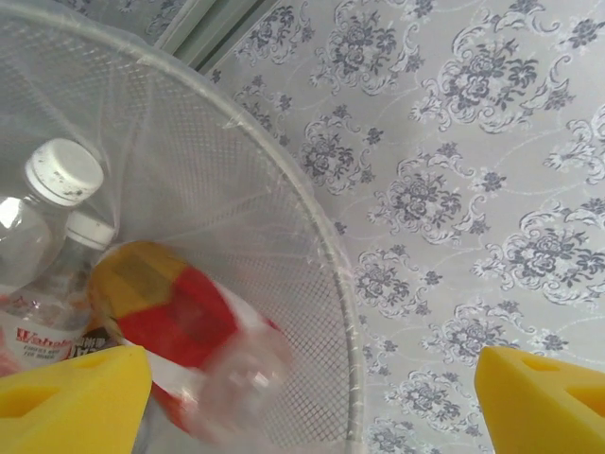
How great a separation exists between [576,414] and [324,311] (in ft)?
0.542

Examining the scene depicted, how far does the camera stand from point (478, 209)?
24.4 centimetres

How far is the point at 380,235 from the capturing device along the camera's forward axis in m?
0.299

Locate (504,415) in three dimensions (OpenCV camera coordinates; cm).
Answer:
(4.4, 4.2, 8.1)

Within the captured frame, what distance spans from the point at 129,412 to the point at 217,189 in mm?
165

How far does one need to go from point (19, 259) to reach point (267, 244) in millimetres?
142

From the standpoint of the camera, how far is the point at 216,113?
0.604 feet

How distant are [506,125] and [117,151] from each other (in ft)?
0.741

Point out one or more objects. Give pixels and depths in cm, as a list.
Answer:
- red-and-yellow-labelled bottle (189, 350): 17.8 cm
- bin (284, 180): 20.9 cm

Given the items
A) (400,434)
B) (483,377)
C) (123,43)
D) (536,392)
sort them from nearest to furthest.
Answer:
(536,392)
(483,377)
(123,43)
(400,434)

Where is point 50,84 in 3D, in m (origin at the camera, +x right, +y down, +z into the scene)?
(-0.106, -0.059, 0.152)

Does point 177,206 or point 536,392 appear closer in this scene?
point 536,392

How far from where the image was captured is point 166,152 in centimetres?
21.4

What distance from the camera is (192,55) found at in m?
0.327

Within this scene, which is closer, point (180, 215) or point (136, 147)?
point (136, 147)

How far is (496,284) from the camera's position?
0.254 m

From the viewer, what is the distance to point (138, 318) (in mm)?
200

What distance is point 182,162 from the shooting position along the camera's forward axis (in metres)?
0.220
